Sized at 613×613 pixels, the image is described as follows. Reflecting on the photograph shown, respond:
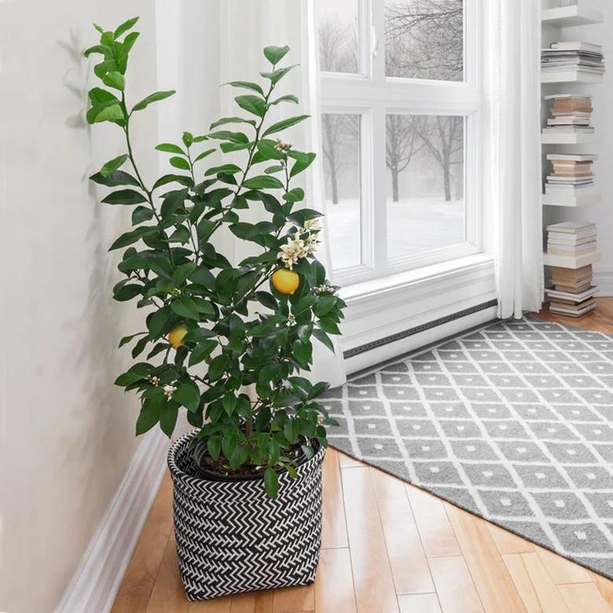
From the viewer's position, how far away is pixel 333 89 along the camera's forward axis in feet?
10.4

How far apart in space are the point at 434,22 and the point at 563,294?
153 centimetres

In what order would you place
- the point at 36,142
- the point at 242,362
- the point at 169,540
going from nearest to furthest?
the point at 36,142, the point at 242,362, the point at 169,540

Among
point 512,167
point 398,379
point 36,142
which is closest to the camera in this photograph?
point 36,142

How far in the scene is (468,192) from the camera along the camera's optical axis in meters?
4.01

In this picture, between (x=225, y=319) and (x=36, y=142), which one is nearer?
(x=36, y=142)

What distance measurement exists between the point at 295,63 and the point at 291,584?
5.55ft

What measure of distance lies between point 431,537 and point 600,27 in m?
3.51

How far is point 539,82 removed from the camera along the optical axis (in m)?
3.88

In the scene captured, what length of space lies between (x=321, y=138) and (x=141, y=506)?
151 cm

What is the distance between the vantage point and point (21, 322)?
4.07ft

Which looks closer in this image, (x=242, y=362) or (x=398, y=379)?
(x=242, y=362)

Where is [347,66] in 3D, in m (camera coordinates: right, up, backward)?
(0.17, 1.00, -3.28)

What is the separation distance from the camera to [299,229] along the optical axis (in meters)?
1.61

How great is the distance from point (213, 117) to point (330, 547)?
1.43m

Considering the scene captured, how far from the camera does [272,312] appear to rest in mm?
2717

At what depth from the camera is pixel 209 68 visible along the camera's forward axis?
2.53m

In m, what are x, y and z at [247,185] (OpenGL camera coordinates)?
(-0.12, 0.25, -1.65)

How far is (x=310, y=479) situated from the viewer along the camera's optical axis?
66.6 inches

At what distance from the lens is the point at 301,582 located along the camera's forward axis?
1.73 metres

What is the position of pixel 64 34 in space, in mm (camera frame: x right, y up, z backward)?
(-457, 512, -1482)

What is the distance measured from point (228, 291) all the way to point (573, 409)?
5.45 ft

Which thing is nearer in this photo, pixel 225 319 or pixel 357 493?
pixel 225 319
